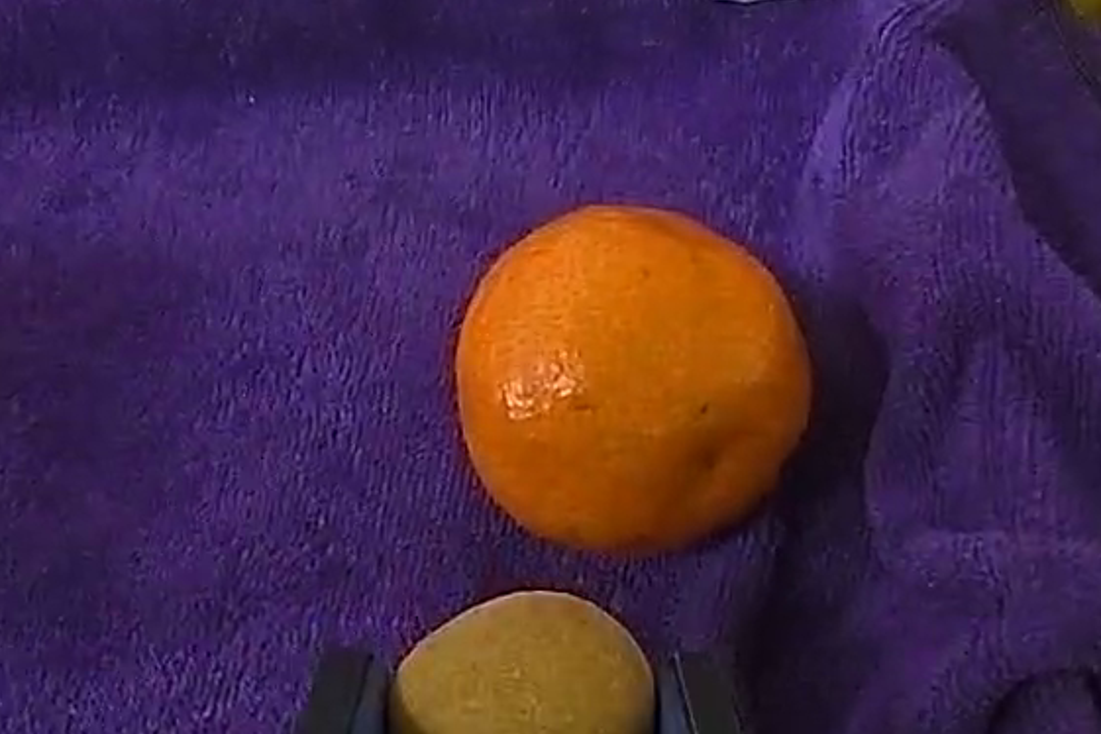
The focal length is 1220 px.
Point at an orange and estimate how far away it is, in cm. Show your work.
Location: (632, 379)
Edges: (456, 380), (809, 380)
Size in pixels = 809 - 456 = 353 px
Actual size ≈ 4.3 cm
Depth = focal length × actual size / size in pixels = 1220 × 4.3 / 353 = 14.9 cm
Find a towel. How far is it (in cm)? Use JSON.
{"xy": [65, 299], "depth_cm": 20.4}
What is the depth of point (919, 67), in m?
0.161
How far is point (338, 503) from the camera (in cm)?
17.2
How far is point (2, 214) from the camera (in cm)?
22.0
